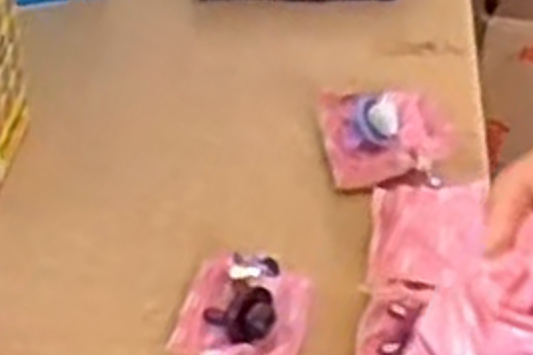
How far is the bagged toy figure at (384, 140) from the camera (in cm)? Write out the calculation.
Opposite edges: (320, 139), (451, 139)
Real size ≈ 8.0 cm
Size in the image = 451 − 320 = 131 px
Focal length ≈ 1290 px
Distance = focal length × real size ÷ size in the image = 1290 × 8.0 ÷ 131 = 78.8 cm
